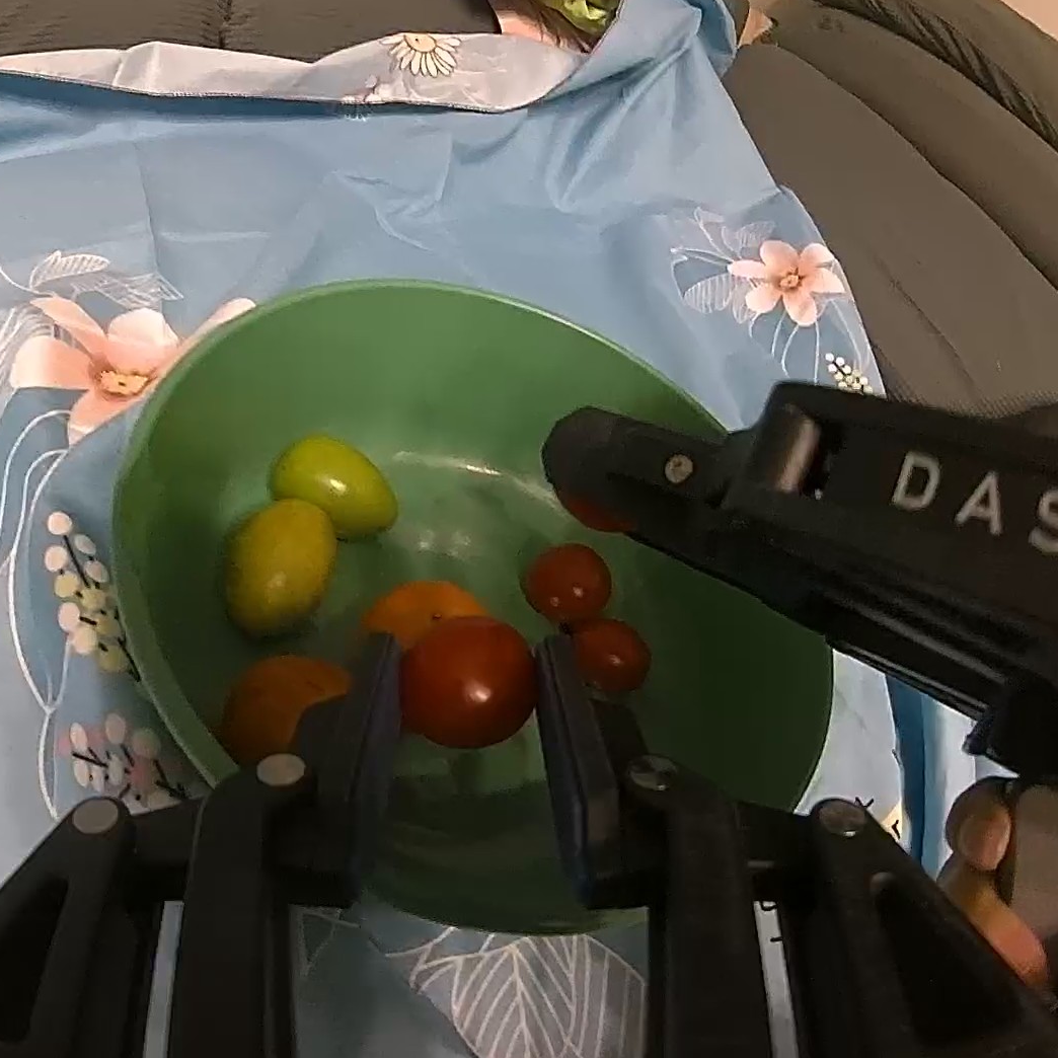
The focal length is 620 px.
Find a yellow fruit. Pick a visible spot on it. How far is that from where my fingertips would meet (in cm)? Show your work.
Where the fingertips would meet: at (475, 659), depth: about 13.1 cm
Yellow fruit: at (280, 554), depth: about 17.3 cm
Forward = object depth - fingertip depth = 17.3 - 13.1 = 4.2 cm
Right of the fingertips: about -5.7 cm
Down from the fingertips: about -1.8 cm
Straight-line distance = sqrt(forward^2 + right^2 + down^2) = sqrt(4.2^2 + (-5.7)^2 + (-1.8)^2) = 7.3 cm
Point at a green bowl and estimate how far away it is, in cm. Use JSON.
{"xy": [449, 385], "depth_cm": 23.5}
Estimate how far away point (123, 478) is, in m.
0.117
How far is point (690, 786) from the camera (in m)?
0.074
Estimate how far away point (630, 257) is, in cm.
49.5
